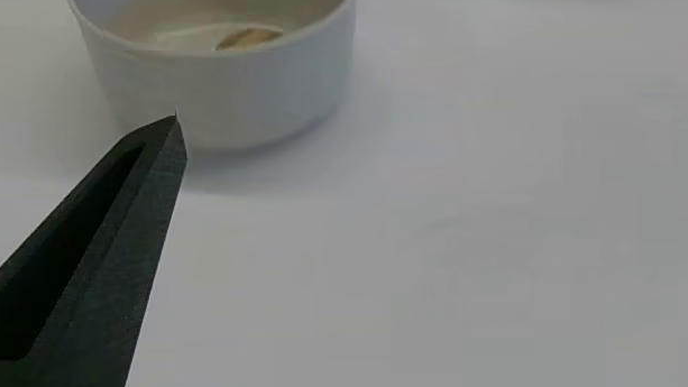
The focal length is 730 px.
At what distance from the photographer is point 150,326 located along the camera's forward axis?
240 mm

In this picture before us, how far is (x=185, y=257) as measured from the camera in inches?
10.29

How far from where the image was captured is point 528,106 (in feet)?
1.076

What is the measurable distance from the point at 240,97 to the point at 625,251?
15.2cm

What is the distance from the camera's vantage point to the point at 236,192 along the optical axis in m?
0.285

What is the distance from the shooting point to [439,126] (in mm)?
316

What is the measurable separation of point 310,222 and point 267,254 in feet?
0.069

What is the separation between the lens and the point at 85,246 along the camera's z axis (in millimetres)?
100

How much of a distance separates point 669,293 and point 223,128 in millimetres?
173

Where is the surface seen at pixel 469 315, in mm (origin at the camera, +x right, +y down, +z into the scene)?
(42, 41, 243)

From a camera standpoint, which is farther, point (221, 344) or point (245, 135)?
point (245, 135)

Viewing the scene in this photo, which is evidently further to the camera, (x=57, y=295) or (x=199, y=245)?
(x=199, y=245)

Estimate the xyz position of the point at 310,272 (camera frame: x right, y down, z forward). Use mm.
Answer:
(-11, 27, 256)

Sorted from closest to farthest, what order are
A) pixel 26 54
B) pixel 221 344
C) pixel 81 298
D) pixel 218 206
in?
pixel 81 298
pixel 221 344
pixel 218 206
pixel 26 54

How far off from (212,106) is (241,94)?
0.038 ft

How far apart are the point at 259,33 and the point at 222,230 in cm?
12.2

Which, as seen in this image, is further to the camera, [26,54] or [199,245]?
[26,54]

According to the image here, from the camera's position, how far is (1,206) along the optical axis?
27.8 cm

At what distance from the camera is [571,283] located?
253 mm

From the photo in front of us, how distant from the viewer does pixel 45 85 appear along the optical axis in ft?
1.095

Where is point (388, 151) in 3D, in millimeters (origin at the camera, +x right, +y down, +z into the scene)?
(19, -17, 303)

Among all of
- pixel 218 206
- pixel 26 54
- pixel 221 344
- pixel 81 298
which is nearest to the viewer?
pixel 81 298
